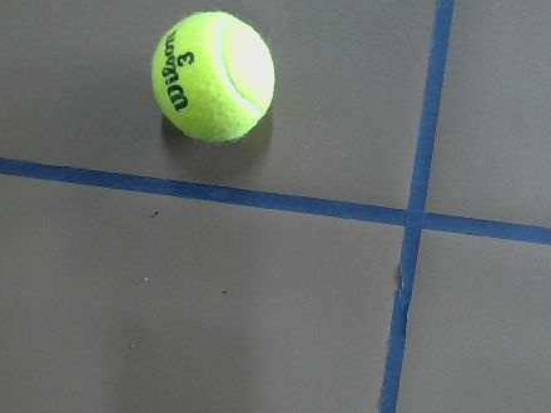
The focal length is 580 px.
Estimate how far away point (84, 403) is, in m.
0.367
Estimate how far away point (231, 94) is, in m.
0.295
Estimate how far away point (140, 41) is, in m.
0.359
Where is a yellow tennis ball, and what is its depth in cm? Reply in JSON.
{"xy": [213, 76], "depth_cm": 29.1}
